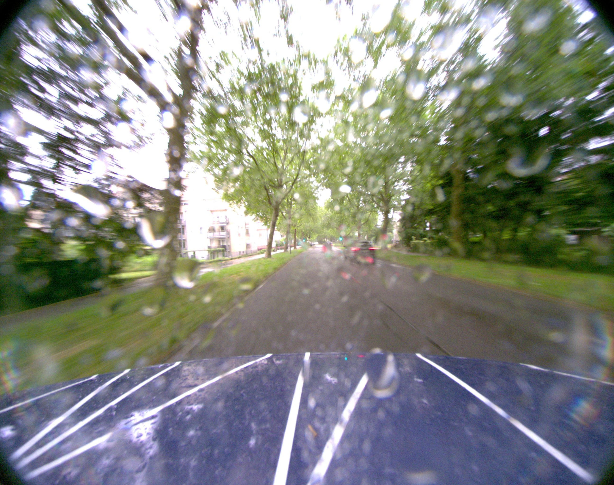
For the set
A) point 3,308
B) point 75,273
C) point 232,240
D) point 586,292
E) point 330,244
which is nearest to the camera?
point 586,292

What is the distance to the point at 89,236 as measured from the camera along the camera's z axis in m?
11.0

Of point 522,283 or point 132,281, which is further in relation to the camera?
point 132,281

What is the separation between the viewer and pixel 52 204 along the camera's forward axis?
376 inches

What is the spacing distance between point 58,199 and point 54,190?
14.4 inches

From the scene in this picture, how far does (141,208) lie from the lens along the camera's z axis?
11914mm

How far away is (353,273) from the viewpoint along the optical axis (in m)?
10.7

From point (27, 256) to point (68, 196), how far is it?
342cm

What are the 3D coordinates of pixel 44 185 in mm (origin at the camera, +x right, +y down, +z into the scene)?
(-12638, -2848, 10326)

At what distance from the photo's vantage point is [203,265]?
21.3 m

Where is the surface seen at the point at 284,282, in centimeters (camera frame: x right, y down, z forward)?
(-103, 161, 923)

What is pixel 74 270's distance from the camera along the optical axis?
977cm

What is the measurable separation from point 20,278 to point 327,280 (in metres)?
11.5

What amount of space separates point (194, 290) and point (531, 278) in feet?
37.6

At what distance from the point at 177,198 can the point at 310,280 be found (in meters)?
5.80

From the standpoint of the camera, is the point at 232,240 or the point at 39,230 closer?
the point at 39,230

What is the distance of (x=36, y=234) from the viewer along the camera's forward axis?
1157 centimetres

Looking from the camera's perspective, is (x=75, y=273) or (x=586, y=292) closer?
(x=586, y=292)

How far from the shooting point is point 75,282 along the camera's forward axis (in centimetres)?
974

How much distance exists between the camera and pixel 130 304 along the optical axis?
590 centimetres

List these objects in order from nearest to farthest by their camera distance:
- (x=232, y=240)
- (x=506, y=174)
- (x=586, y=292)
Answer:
(x=586, y=292) → (x=506, y=174) → (x=232, y=240)

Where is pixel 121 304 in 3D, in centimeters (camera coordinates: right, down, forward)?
(-548, 174, 633)

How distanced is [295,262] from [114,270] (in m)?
11.3
